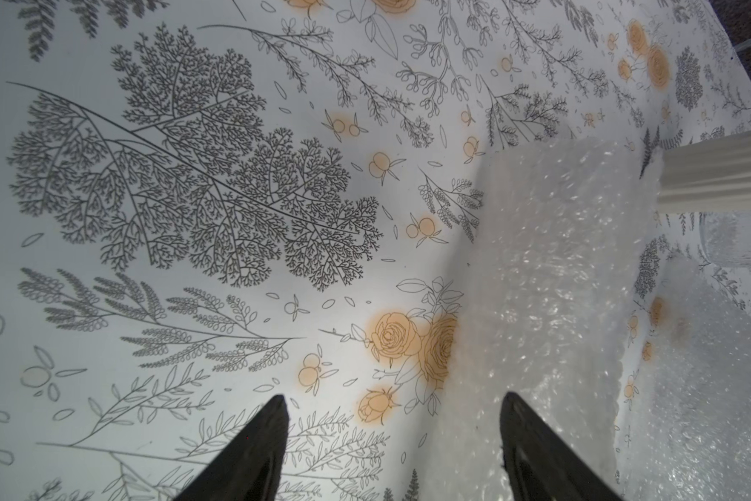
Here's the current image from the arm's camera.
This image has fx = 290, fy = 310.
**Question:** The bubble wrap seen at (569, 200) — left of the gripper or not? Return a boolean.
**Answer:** false

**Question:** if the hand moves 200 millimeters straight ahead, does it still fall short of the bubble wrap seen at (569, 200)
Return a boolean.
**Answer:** false

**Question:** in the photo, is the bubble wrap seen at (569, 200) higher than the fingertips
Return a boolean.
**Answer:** true

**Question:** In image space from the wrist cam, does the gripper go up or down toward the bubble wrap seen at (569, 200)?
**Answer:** up

